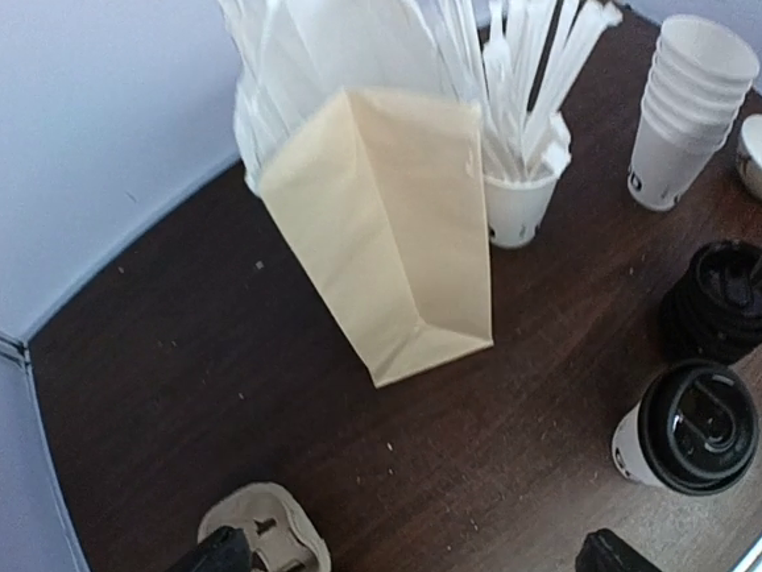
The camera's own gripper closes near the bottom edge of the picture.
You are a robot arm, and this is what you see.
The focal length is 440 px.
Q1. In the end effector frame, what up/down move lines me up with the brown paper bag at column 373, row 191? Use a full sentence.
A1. In the tool frame, the up-or-down offset from the tool line to the brown paper bag is 6.2 cm up.

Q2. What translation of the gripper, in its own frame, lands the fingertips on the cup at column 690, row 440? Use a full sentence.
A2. The hand-frame displacement from the fingertips to the cup at column 690, row 440 is 16.4 cm right, 6.4 cm down and 11.3 cm forward.

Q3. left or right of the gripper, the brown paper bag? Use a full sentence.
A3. To bring the tool in line with the brown paper bag, nudge it left.

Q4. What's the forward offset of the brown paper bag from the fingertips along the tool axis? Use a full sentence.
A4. Along where the gripper points, the separation between its tips and the brown paper bag is 15.2 cm.

